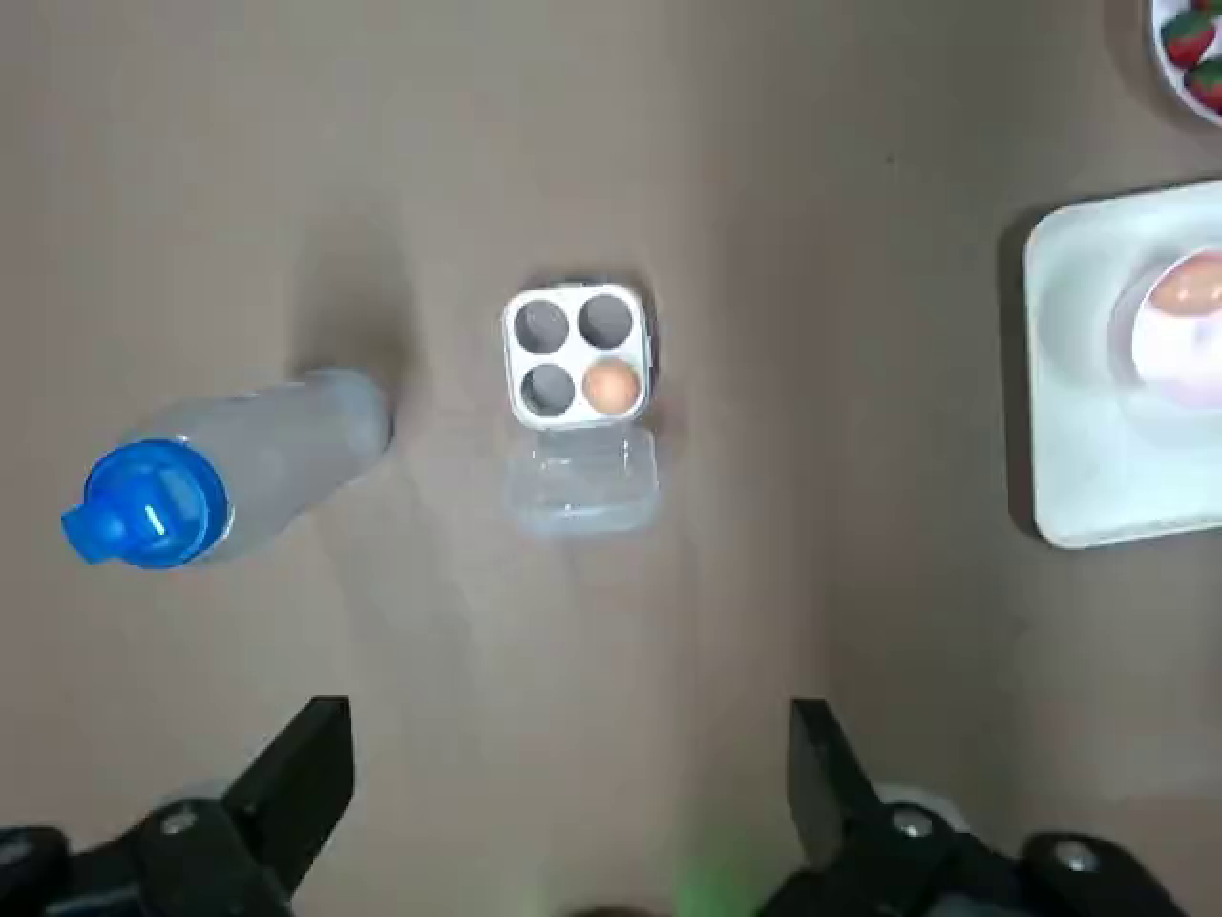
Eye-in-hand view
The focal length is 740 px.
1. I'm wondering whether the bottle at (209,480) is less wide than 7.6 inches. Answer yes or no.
yes
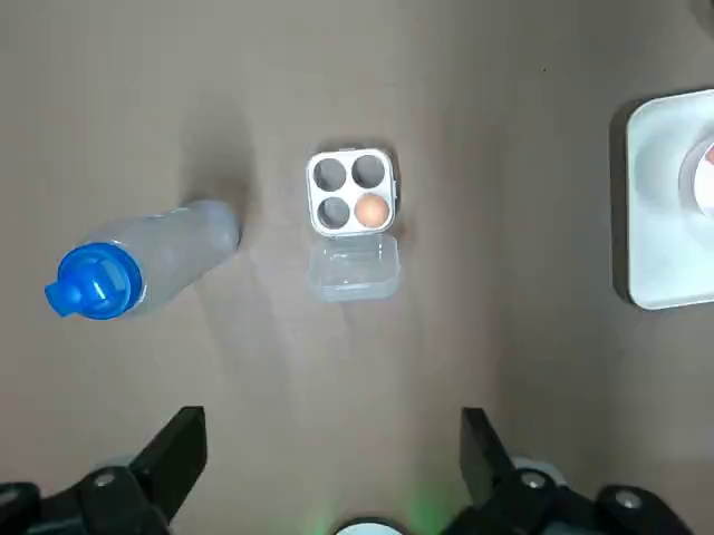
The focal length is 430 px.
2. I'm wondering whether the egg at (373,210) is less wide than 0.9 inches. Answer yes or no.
no
